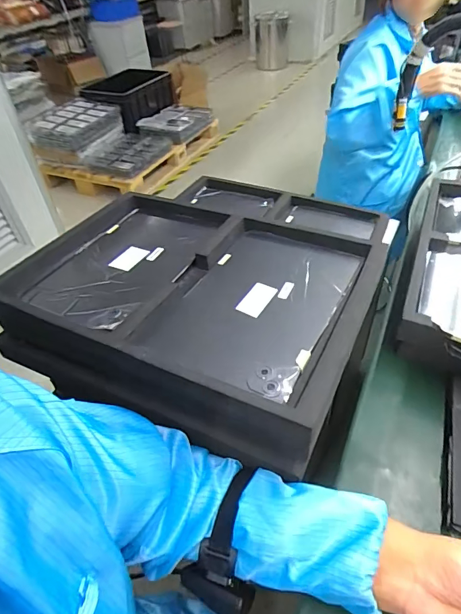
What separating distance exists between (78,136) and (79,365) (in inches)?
75.45

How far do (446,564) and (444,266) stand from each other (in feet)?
4.080

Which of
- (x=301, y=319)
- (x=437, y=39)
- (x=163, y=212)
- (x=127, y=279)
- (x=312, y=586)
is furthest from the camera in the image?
(x=437, y=39)

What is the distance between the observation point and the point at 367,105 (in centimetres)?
102.6

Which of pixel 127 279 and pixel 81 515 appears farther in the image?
pixel 127 279

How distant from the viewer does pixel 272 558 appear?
1.076 ft

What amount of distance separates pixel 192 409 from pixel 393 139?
1.100 metres

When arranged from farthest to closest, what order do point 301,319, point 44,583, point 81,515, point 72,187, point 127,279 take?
point 72,187 → point 127,279 → point 301,319 → point 81,515 → point 44,583

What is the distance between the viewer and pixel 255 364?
1.269 ft

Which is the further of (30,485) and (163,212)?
(163,212)

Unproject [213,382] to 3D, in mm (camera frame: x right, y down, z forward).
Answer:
(-15, 68, 354)

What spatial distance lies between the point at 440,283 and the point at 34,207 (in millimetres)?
1545

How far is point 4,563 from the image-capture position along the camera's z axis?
8.30 inches

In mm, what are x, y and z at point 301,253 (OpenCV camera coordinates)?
(97, -73, 534)

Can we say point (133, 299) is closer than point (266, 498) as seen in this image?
No

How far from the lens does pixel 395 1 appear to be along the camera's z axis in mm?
1066

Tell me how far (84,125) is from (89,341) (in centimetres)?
201.4

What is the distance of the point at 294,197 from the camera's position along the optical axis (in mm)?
820

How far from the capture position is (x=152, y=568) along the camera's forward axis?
0.368 m

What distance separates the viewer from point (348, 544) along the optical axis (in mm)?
315

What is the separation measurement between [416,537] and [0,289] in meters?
0.498

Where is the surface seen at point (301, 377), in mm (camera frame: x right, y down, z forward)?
(67, 67, 375)

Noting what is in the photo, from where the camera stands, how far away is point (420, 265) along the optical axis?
57.9 cm
